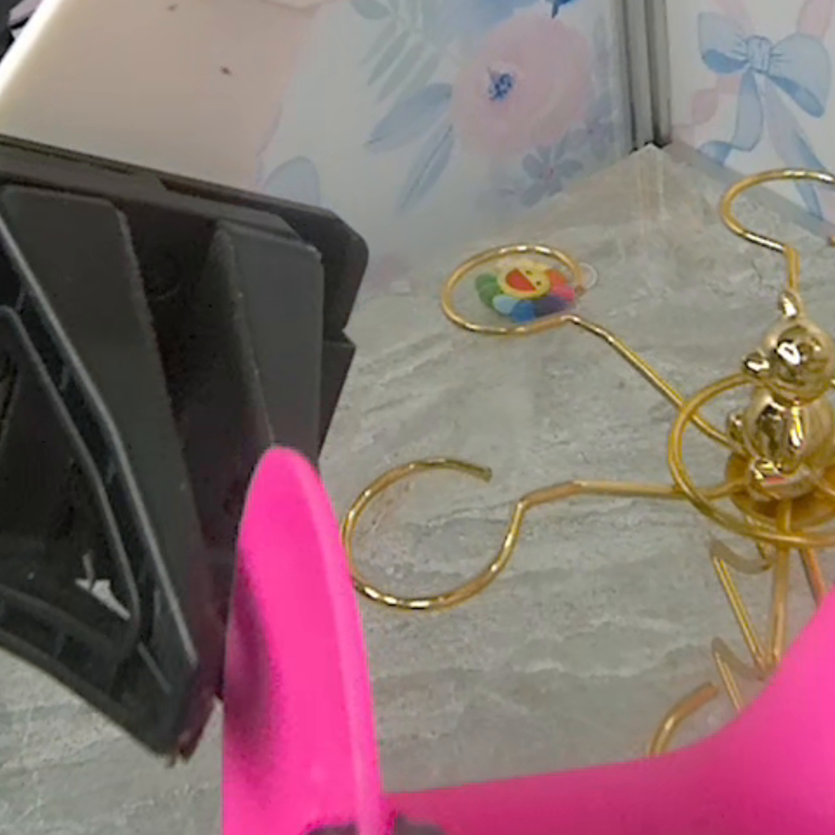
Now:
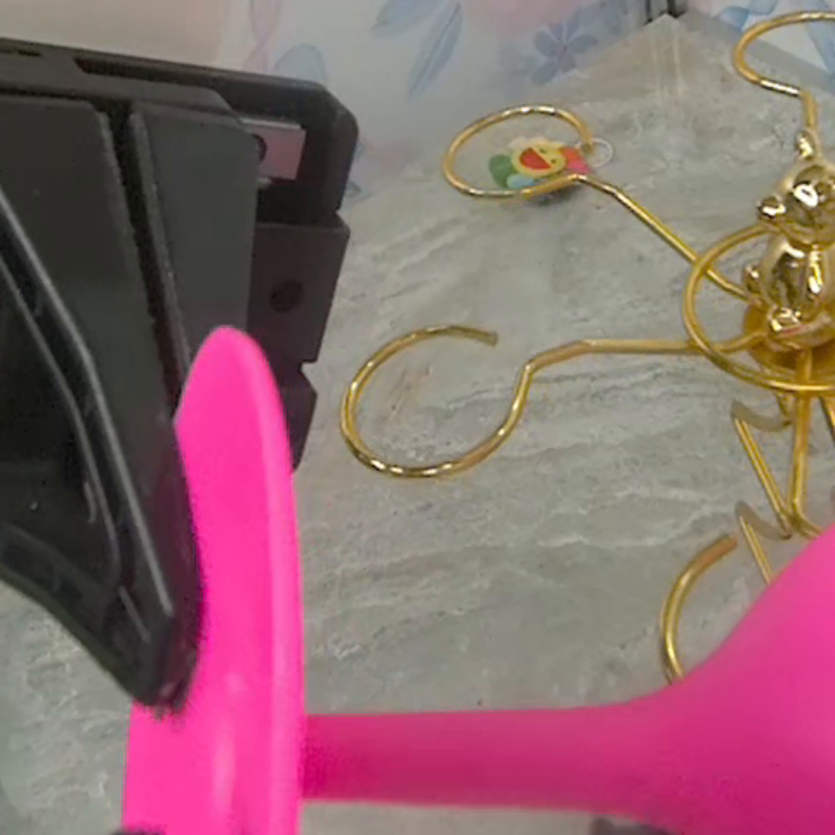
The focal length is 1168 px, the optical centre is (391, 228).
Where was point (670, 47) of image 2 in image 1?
[655, 177]
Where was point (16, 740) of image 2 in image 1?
out of view
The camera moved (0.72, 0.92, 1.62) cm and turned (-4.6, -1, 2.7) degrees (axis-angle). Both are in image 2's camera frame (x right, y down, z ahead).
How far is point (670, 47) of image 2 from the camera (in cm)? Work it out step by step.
In image 1: (655, 177)
Lens distortion: small, but non-square pixels can throw off triangulation
Depth ≈ 96.6 cm
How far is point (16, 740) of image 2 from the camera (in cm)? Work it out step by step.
In image 1: out of view, so can't triangulate
Depth ≈ 61.9 cm
